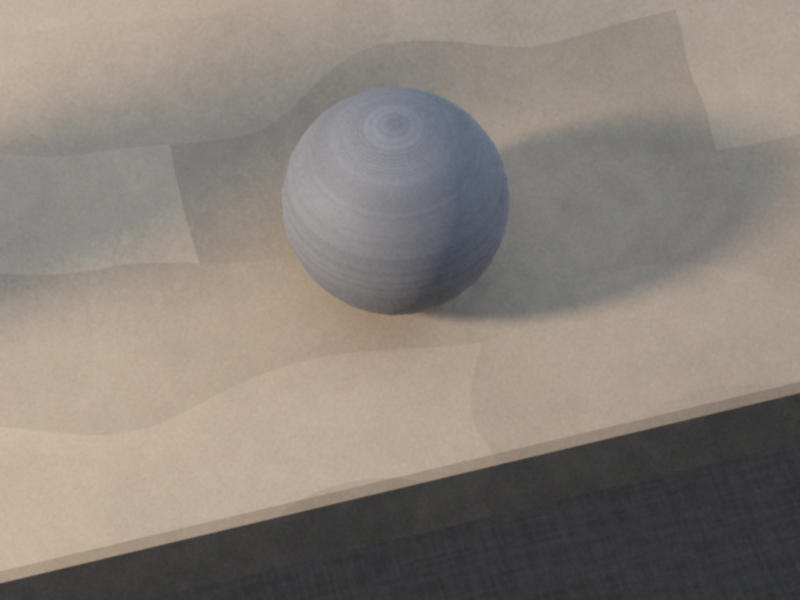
range to pixel (488, 117)	451 millimetres
depth reading for pixel (384, 134)	372 millimetres
the ball @ (395, 201) distance from viewpoint	369 millimetres
